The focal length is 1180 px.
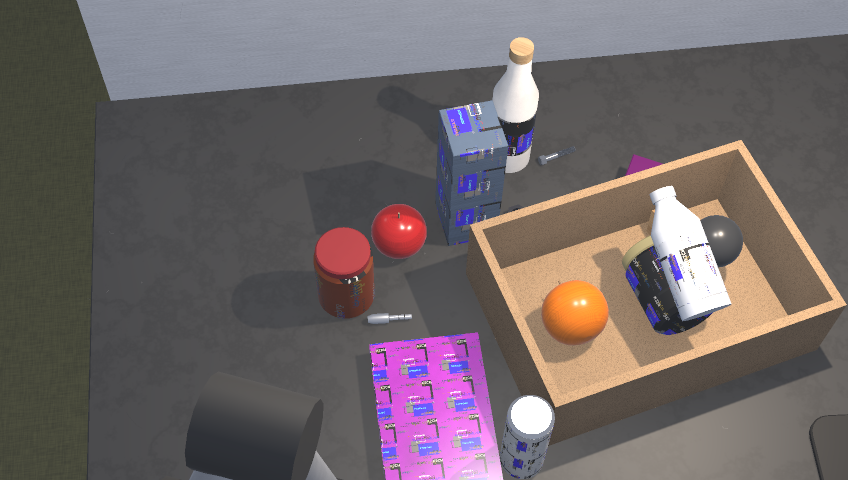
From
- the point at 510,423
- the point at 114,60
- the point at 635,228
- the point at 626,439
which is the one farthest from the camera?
the point at 114,60

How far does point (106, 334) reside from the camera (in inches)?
59.16

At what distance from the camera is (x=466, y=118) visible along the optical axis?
1.43 m

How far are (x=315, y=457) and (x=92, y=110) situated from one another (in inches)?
81.92

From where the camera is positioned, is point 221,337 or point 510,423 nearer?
point 510,423

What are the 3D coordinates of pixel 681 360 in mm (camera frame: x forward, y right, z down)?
(1361, 298, 139)

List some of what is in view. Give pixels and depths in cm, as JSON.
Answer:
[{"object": "bottle", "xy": [686, 257], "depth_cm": 138.6}, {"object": "box", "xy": [469, 168], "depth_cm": 143.3}]

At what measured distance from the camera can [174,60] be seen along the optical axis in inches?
71.80

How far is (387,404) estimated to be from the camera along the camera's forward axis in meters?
1.43

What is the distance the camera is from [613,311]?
1526 mm

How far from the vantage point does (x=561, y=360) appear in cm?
148.8

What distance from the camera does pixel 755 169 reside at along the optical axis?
150.4 centimetres

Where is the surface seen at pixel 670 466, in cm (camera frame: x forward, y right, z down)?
(141.9, 29.7, 27.3)

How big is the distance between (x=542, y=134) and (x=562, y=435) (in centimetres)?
46.6

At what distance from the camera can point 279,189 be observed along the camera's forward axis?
5.326ft

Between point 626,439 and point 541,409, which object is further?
point 626,439

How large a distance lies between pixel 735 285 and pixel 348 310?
1.673 feet

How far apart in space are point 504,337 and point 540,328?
0.07 m
